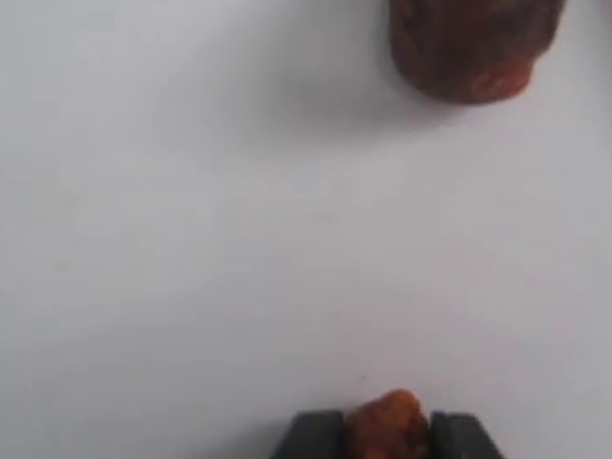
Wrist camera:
depth to the spot at pixel <357, 374> (cm) = 12
estimated 3D distance, the spot at pixel <259, 400> to the spot at pixel <474, 425> (cm) = 3
the spot at pixel <474, 425> camera distance (cm) = 11
the spot at pixel <595, 261> depth from viewpoint (cm) = 12
measured depth of the spot at pixel <259, 400> (cm) = 12
the spot at pixel <478, 166> depth from viewpoint (cm) = 12
